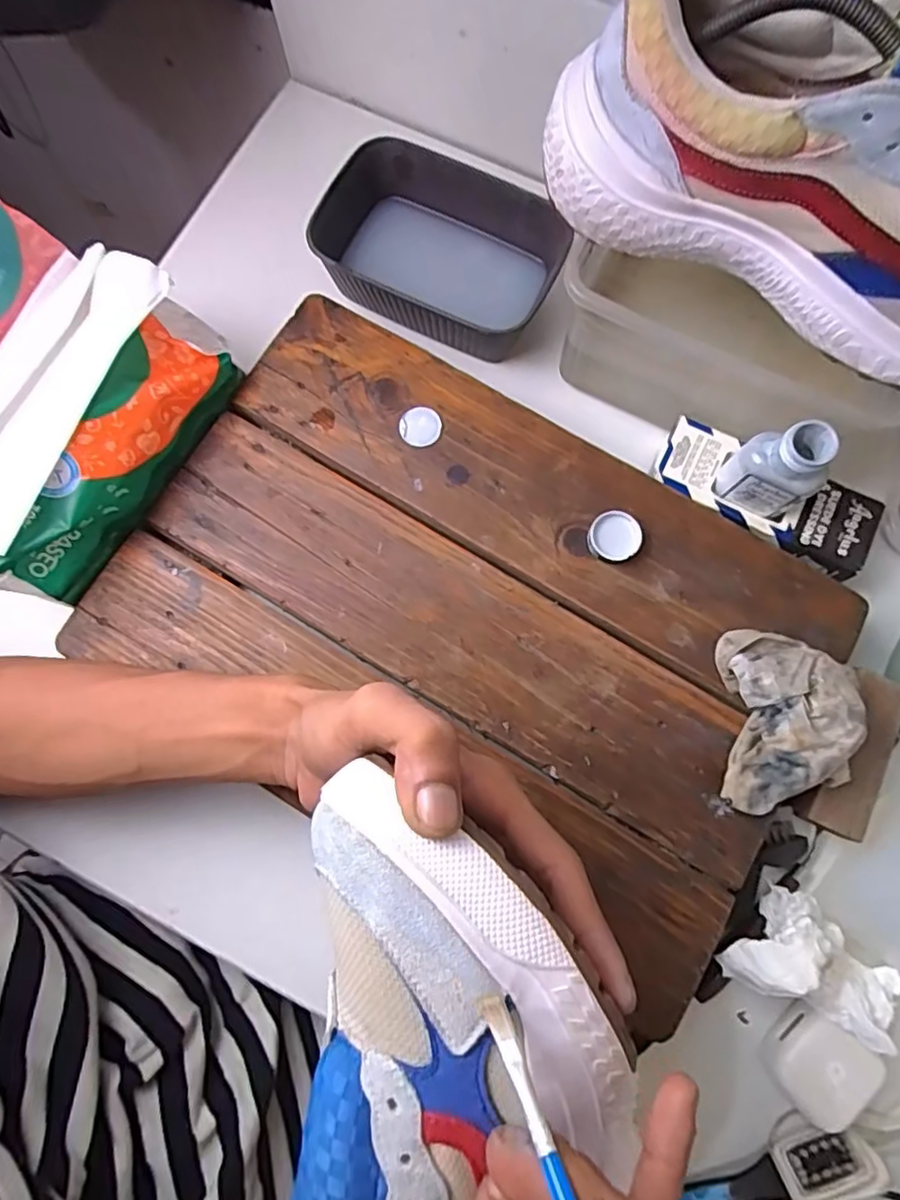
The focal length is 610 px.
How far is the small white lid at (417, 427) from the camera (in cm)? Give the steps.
Edges: (398, 427), (442, 427)
True span ≈ 2.9 cm
Apparent span = 442 - 398 = 44 px
Depth = focal length * true span / apparent span = 610 * 2.9 / 44 = 40.2 cm
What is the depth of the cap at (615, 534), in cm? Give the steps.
Edges: (586, 537), (643, 537)
True span ≈ 3.5 cm
Apparent span = 643 - 586 = 57 px
Depth = focal length * true span / apparent span = 610 * 3.5 / 57 = 37.5 cm
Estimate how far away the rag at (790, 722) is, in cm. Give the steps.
Edges: (757, 630), (757, 817)
True span ≈ 10.3 cm
Apparent span = 817 - 630 = 187 px
Depth = focal length * true span / apparent span = 610 * 10.3 / 187 = 33.6 cm
